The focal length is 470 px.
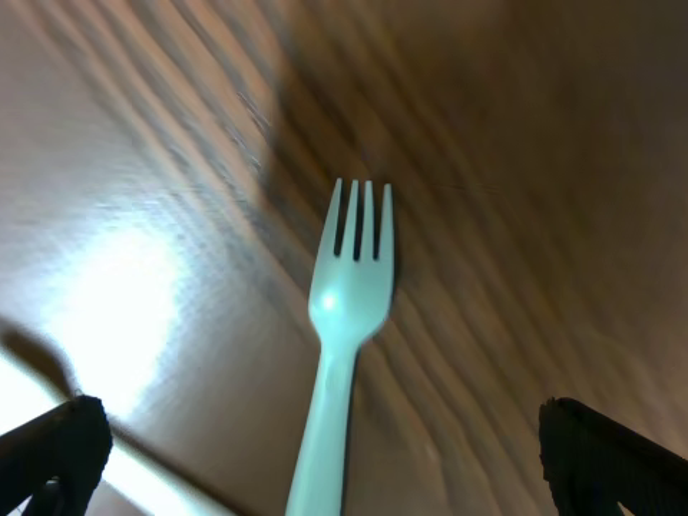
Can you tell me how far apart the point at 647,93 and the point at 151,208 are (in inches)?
6.31

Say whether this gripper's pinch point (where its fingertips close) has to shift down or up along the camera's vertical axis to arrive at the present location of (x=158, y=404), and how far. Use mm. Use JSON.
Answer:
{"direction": "down", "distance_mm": 21}

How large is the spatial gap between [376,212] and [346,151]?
22mm

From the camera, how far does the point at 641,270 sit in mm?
168

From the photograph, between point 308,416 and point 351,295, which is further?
point 308,416

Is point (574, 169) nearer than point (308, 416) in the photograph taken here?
Yes

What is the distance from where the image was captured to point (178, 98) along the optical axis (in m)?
0.14

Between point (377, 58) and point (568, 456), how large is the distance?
113mm

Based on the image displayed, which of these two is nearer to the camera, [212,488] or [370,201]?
[370,201]

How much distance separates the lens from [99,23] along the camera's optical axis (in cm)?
12.9

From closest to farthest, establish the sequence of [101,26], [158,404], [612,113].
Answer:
[101,26]
[612,113]
[158,404]

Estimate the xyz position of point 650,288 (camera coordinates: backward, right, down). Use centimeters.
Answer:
(-17.1, 10.9, 1.1)

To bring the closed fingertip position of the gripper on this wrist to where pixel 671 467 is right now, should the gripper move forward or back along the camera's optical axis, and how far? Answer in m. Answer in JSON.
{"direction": "back", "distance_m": 0.028}

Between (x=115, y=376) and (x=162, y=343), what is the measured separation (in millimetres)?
23

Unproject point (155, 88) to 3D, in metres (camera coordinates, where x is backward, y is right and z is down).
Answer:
(-0.136, -0.056, -0.051)

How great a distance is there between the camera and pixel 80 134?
0.454 ft

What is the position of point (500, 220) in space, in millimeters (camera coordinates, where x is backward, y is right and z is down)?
(-158, 52, -13)

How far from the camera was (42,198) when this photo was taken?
14.3cm

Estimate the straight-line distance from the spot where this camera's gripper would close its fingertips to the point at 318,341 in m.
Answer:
0.07

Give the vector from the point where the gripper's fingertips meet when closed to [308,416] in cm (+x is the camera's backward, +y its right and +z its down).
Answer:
(-8.2, -0.7, 2.7)

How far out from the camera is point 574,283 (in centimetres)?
16.8

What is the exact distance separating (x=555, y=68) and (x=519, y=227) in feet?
0.16

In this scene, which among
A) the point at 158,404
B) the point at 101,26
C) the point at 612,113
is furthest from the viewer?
the point at 158,404

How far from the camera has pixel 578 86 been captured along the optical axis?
0.480 ft

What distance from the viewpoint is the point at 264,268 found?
15.7 cm

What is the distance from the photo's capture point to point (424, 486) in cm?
19.3
